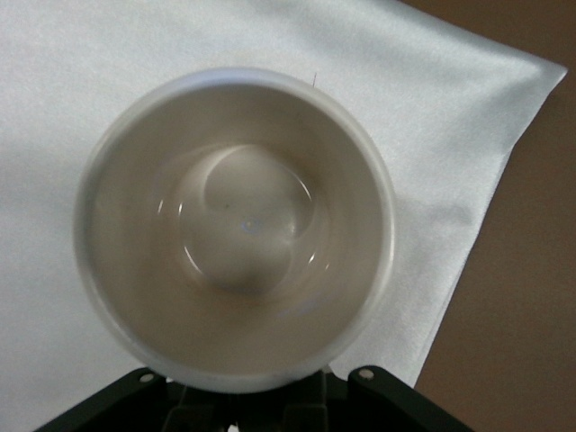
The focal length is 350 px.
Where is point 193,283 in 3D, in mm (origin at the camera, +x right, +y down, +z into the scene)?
(-53, 36, 192)

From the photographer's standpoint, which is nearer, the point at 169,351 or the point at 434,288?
the point at 169,351

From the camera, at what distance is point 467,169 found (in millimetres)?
184

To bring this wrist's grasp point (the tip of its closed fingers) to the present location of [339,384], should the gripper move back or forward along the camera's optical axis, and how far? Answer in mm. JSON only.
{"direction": "back", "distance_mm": 53}

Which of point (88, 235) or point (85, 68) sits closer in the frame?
point (88, 235)

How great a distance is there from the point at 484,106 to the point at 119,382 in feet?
0.68

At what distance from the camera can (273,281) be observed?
188 millimetres

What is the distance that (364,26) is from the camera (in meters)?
0.19

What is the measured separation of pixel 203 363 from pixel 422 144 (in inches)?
5.96

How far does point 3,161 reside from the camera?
18.2cm

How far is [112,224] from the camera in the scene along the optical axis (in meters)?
0.14

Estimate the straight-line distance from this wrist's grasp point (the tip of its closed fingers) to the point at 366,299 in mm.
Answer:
53

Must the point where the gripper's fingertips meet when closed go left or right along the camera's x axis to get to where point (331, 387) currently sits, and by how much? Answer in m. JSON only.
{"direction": "right", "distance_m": 0.024}

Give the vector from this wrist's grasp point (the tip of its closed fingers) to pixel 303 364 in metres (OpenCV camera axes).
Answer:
(0.015, -0.013, -0.052)

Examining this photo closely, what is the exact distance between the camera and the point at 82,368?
0.18 metres

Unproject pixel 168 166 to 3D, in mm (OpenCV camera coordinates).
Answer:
(-61, -25, 174)

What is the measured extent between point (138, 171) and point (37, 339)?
4.35 inches

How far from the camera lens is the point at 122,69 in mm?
185

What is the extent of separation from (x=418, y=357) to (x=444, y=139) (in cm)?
12.0

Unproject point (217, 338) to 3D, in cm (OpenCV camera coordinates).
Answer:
(-3.2, 5.3, 15.3)

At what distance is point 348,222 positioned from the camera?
7.54 inches

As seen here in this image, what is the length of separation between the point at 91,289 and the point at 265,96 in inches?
4.29

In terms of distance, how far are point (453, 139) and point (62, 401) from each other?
24.9 centimetres

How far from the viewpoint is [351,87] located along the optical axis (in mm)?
188

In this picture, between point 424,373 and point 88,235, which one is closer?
point 88,235
